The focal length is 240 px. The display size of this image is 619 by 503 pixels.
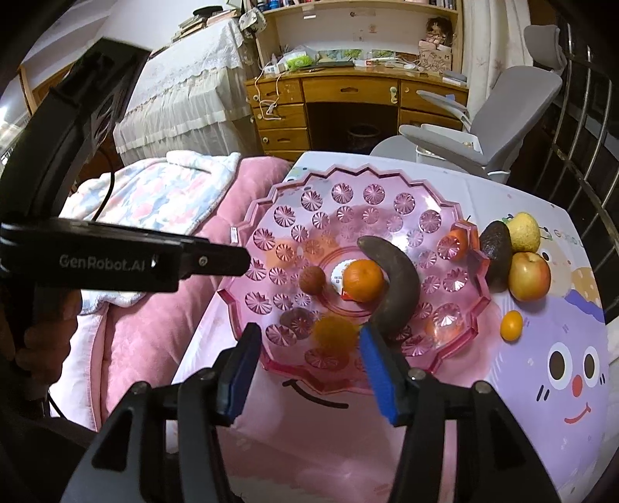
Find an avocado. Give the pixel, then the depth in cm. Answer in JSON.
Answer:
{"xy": [495, 252], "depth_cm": 21.3}

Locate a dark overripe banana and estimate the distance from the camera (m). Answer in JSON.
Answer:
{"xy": [398, 279], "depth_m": 0.231}

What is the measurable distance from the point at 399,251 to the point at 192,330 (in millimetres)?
451

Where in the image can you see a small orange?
[511,326]

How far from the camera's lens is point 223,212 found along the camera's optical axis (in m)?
0.601

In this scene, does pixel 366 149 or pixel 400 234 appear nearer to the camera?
pixel 400 234

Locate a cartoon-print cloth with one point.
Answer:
(560, 368)

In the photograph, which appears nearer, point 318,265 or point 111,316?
point 318,265

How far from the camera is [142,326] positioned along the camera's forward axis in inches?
16.44

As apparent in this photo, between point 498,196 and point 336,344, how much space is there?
0.419 meters

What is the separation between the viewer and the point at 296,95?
3.344ft

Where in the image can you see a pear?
[524, 231]

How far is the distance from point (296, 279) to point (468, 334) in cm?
19.5

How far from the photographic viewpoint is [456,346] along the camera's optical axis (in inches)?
6.02

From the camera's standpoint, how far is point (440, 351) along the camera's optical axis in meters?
0.155

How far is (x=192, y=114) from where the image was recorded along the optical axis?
1.133m

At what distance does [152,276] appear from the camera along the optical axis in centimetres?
7.3

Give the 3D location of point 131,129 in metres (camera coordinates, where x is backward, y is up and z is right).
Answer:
(-1.311, 1.155, -1.511)

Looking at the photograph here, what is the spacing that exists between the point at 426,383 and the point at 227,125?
5.013 ft

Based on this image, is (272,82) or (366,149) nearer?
(272,82)

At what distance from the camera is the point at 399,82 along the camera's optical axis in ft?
2.635

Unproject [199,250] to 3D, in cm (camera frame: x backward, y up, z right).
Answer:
(-11.2, 0.9, -5.7)

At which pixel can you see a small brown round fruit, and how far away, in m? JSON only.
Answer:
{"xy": [312, 279], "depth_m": 0.261}
